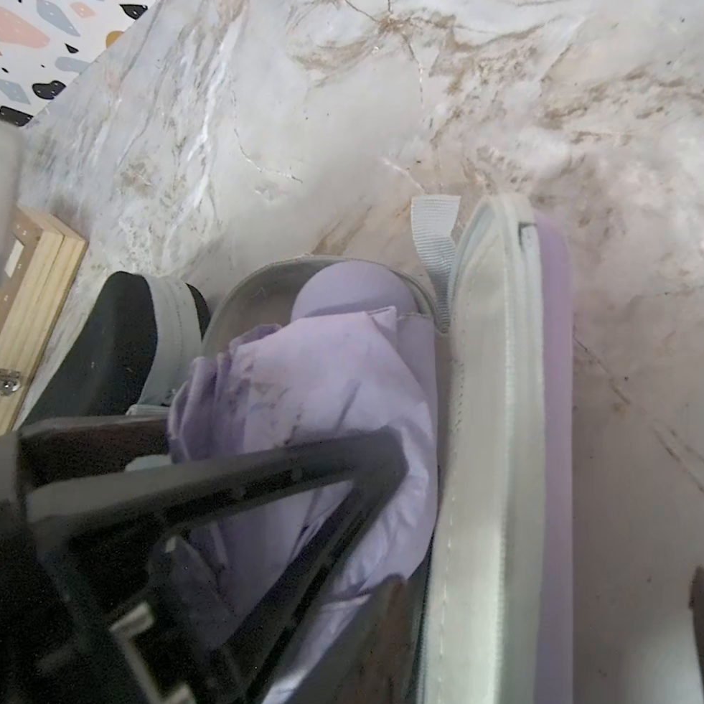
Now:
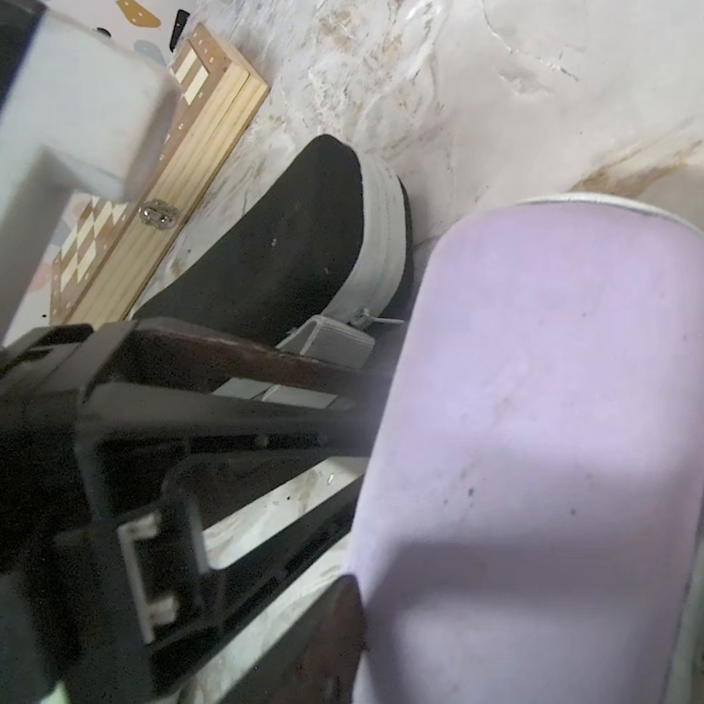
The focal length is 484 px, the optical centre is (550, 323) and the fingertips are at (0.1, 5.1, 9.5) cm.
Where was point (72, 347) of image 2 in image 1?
out of view
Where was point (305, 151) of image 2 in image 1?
[103, 289]
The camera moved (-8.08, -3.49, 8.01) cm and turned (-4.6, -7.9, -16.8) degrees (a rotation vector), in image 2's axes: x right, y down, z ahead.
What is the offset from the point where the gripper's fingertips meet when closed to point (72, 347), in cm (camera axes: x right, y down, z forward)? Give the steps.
In image 1: out of view, so can't triangulate
Depth by eye ≈ 12.4 cm
Right of the camera = (x − centre x) × depth ÷ focal length = (72 − 550) × 12.4 ÷ 484 = -12.2 cm
Down from the camera = (y − centre y) × depth ÷ focal length = (347 − 323) × 12.4 ÷ 484 = 0.6 cm
Offset = (right, down, depth) − fingertips = (-12.2, 0.6, 12.4) − (0.1, 5.1, 9.5) = (-12.3, -4.5, 2.9) cm
Is that point where the fingertips would close? no
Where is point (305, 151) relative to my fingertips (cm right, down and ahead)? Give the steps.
In image 1: (103, 289)
Lens distortion: small
Without the rotation = (103, 289) rotated by (4.6, 7.9, 16.8) degrees = (237, 148)
Disparity in x = 237 − 305 = -68 px
Pixels from centre = 237 − 550 = -313 px
Depth = (focal length × move right − pixels from centre × move ahead) ÷ disparity = (484 × (-8.08) − (-313) × 8.01) ÷ (-68) = (-3910.72 − (-2507.13)) ÷ (-68) = -1403.59 ÷ (-68) = 20.6 cm
Right of the camera ≈ -10.5 cm
Down from the camera ≈ -6.8 cm
Offset = (right, down, depth) − fingertips = (-10.5, -6.8, 20.6) − (0.1, 5.1, 9.5) = (-10.6, -11.9, 11.1) cm
Is that point where the fingertips would close? no
